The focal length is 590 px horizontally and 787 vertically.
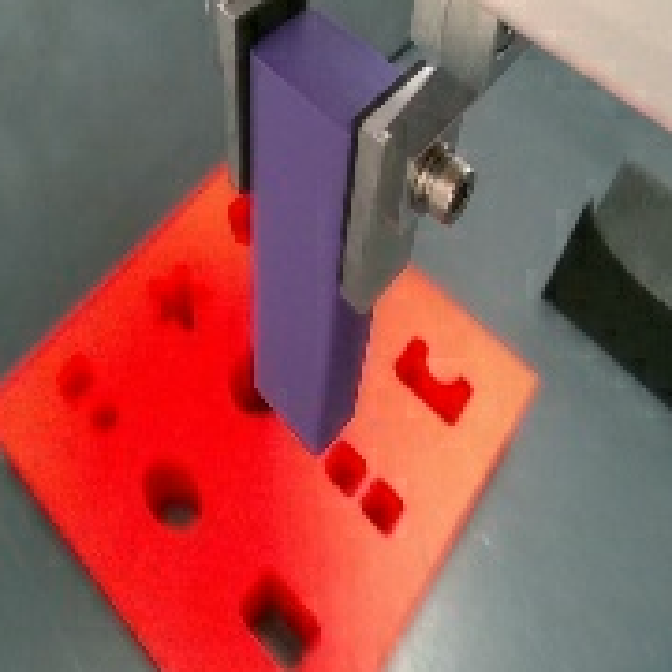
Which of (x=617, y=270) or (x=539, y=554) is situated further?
(x=617, y=270)

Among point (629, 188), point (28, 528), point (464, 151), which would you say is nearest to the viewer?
point (28, 528)

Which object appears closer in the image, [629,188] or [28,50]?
[28,50]

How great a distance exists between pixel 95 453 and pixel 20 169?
0.509 feet

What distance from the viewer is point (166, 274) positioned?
14.21 inches

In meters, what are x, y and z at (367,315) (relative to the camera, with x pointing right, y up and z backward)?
(0.009, 0.004, -0.173)

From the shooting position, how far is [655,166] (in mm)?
524

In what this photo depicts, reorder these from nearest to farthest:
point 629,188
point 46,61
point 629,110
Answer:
point 46,61
point 629,188
point 629,110

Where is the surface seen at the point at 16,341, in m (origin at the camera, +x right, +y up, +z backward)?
(-0.209, -0.003, -0.363)

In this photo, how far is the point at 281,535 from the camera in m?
0.300

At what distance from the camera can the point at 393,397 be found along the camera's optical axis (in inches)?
13.44

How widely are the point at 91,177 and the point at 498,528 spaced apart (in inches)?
12.43

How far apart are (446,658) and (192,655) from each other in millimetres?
145

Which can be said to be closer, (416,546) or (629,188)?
(416,546)

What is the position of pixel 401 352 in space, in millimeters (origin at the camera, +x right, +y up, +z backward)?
(38, -8, -356)

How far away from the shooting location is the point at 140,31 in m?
0.397

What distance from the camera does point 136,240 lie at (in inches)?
16.02

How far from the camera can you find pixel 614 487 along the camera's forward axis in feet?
1.280

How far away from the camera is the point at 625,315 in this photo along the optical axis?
410 millimetres

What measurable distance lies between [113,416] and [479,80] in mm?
281

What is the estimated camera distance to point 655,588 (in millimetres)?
365

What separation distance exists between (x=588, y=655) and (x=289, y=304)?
274 mm

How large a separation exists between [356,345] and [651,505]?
0.296m
